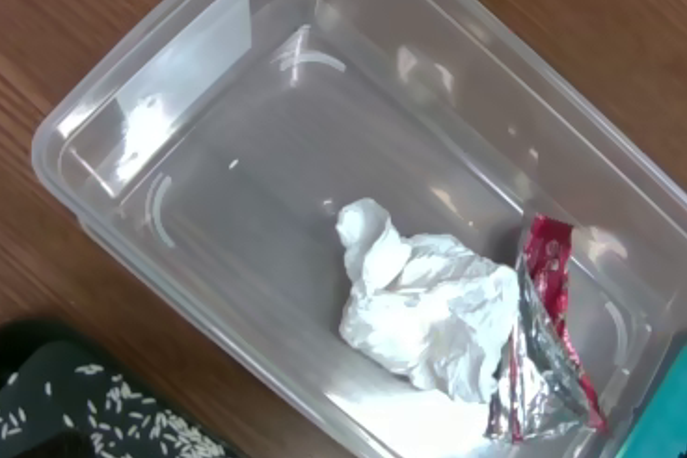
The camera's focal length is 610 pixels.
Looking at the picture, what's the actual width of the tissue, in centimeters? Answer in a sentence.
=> To grasp the tissue, the gripper must open about 9.1 cm.
